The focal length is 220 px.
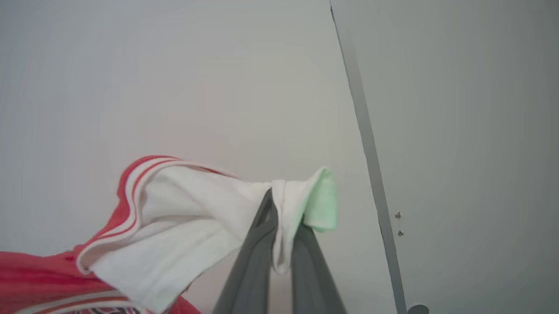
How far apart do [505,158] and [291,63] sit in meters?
0.394

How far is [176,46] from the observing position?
31.7 cm

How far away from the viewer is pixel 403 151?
352 mm

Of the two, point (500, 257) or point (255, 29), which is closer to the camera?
point (255, 29)

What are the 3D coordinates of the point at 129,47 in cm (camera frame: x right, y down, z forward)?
(-22.9, -16.8, 32.1)

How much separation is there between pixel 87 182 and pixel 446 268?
65.0cm

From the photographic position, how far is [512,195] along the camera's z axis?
35.8 centimetres

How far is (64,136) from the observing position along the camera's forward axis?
13.34 inches

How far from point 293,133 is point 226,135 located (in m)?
0.103

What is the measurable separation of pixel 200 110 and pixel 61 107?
237mm

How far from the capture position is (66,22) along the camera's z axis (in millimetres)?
325

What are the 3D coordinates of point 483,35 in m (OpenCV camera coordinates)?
(0.323, -0.193, 0.320)

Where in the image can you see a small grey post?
(417,308)

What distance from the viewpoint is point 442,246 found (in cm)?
38.1

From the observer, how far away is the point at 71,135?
338 millimetres

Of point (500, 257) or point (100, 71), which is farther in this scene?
point (500, 257)

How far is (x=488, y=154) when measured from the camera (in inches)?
13.81

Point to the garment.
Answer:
(183, 218)
